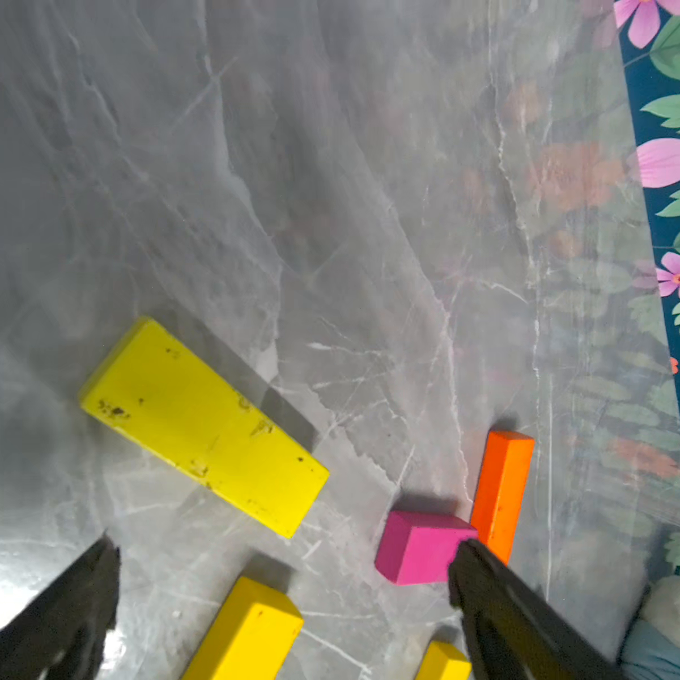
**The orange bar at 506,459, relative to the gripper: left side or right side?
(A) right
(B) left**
(A)

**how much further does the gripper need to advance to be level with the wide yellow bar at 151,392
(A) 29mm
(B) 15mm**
(A)

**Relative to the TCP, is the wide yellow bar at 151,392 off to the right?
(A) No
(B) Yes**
(A)

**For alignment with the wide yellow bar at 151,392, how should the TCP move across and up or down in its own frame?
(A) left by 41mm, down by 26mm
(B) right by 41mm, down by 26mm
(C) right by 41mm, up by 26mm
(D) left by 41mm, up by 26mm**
(D)

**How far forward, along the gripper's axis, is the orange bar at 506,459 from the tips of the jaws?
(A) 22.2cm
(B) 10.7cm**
(B)

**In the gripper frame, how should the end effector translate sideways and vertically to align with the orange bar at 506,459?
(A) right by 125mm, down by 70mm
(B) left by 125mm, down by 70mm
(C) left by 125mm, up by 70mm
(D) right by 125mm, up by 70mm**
(A)

